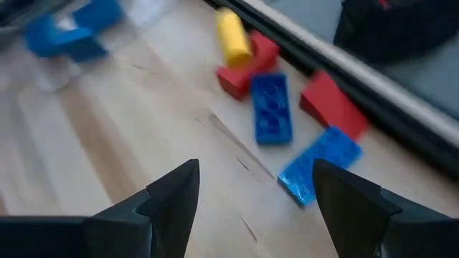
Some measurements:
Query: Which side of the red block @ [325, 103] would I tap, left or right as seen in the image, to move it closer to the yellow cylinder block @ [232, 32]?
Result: Right
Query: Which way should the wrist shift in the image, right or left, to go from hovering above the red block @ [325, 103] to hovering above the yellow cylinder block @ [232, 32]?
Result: Left
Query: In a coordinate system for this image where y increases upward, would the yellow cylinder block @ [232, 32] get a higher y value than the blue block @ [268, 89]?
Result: Yes
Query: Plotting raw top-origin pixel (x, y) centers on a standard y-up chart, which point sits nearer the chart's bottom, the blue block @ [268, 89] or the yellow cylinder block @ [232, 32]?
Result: The yellow cylinder block
